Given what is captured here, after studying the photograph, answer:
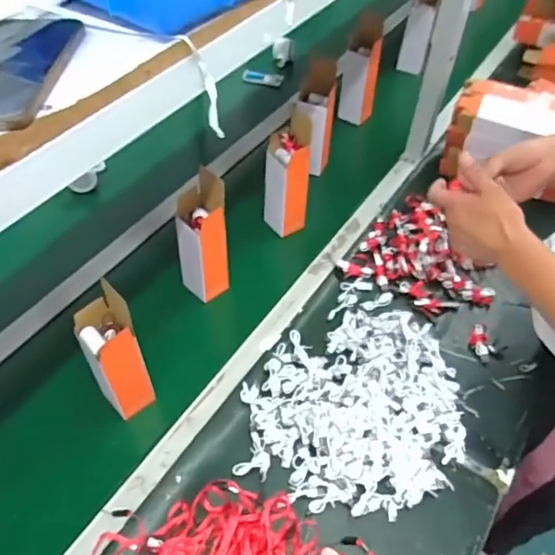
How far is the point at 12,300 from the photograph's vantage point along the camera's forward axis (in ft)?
3.38

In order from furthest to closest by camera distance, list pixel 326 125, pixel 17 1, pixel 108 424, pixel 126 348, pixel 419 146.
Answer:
pixel 419 146
pixel 326 125
pixel 108 424
pixel 126 348
pixel 17 1

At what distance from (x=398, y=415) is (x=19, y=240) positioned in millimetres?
761

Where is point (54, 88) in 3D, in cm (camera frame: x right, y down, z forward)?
(-16.3, -13.8, 38.5)

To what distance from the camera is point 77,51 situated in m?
0.43

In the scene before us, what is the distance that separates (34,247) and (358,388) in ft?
2.27

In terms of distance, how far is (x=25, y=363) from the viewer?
909 mm

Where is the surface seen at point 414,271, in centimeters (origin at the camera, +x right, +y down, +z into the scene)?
(25.6, -1.1, 99.1)

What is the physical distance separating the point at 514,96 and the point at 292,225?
1.674 ft

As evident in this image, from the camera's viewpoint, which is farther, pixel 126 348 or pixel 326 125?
pixel 326 125

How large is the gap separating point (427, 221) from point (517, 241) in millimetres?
441

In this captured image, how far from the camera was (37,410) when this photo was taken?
2.672 ft

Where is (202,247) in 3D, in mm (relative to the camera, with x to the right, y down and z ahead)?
(-119, -47, 842)

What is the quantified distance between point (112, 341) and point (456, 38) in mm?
850

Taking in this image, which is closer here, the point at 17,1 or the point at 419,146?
the point at 17,1

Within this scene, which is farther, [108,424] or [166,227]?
[166,227]

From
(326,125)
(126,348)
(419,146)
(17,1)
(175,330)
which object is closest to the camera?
(17,1)

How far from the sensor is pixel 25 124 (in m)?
0.35

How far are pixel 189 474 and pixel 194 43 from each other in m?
0.56

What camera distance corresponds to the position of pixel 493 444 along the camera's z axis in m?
0.79

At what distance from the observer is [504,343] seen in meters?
0.92

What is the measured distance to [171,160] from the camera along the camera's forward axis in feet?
4.87

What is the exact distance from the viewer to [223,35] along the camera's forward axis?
0.47 m
